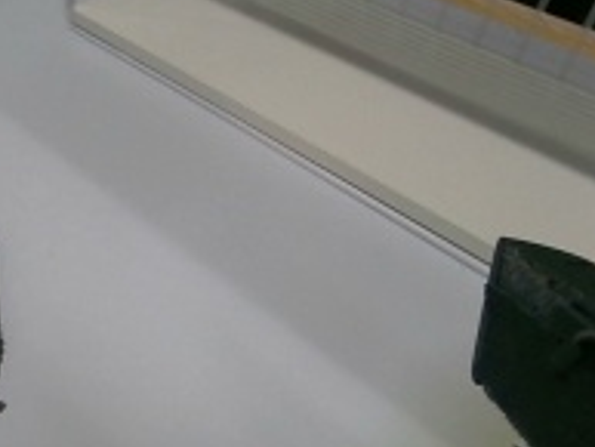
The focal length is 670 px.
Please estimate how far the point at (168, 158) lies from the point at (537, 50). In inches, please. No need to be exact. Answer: Approx. 9 inches
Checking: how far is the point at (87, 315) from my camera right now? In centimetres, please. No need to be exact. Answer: Approx. 24 centimetres
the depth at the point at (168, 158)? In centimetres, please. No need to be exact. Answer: Approx. 32 centimetres
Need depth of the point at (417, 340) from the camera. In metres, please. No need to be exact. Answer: Approx. 0.26 metres
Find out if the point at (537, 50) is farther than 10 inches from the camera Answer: Yes
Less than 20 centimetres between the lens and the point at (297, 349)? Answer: No
